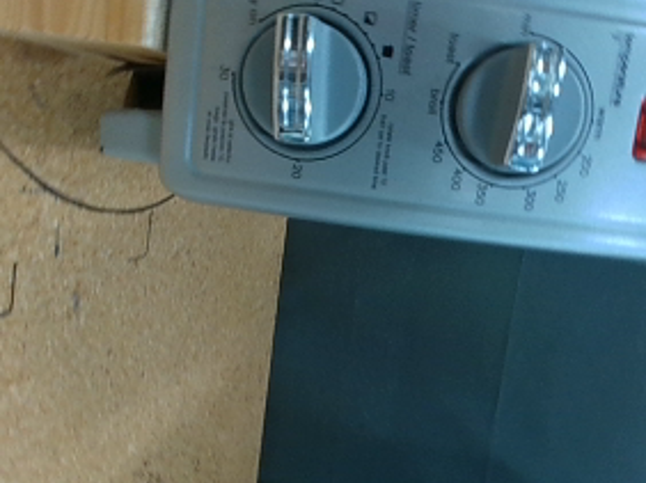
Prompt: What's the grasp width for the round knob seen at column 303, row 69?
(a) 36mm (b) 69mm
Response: (a)

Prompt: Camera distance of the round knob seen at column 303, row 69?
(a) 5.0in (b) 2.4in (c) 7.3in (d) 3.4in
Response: (c)

